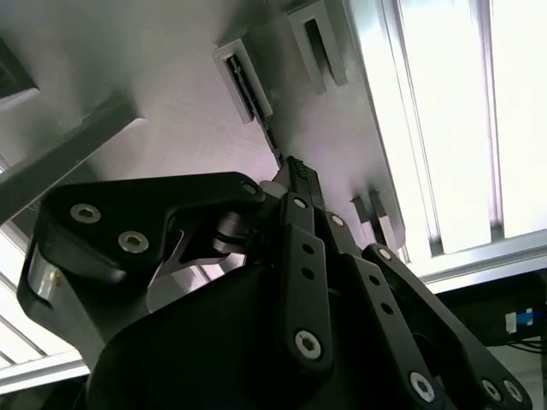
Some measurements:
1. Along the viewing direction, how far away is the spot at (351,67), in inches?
6.6
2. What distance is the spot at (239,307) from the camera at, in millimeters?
76
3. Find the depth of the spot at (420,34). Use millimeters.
162
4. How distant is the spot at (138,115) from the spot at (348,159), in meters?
0.119
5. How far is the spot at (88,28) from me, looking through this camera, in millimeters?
162
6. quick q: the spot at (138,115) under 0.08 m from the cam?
no
